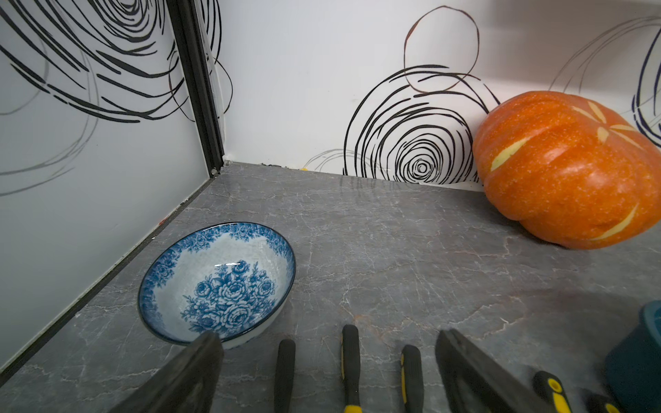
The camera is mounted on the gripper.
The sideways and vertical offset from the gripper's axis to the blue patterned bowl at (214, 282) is 0.112m to the left and 0.075m down.
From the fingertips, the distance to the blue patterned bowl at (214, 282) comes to 0.174m.
